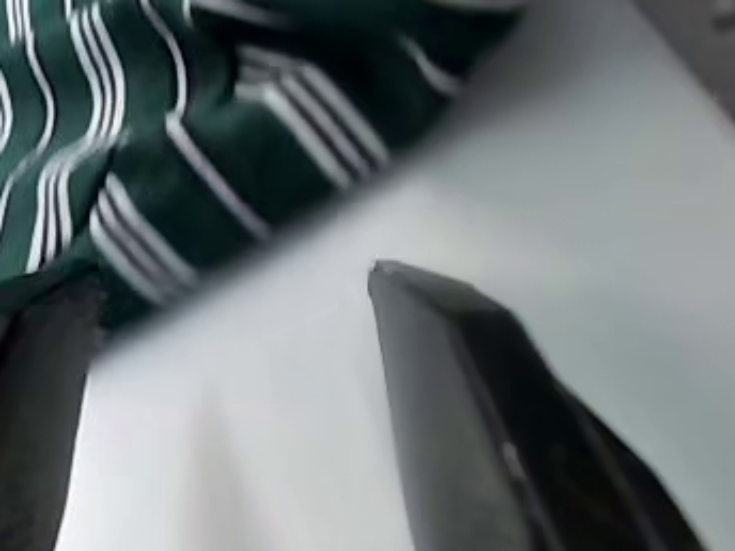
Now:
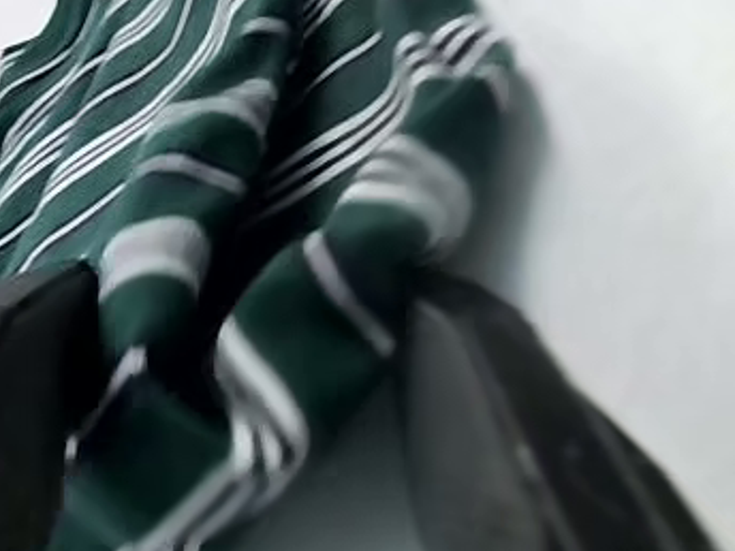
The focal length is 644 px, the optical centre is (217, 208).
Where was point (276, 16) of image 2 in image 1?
moved
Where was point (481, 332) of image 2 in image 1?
on the gripper
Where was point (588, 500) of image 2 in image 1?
on the gripper
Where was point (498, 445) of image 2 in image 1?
on the gripper
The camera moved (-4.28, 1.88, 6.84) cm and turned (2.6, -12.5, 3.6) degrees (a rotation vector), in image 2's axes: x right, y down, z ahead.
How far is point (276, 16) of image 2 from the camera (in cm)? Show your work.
Same point in image 1: it moved, so can't triangulate
Depth by eye ≈ 13.7 cm
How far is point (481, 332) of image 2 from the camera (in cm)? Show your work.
Same point in image 1: it moves with the camera, so can't triangulate
Depth by eye ≈ 6.8 cm
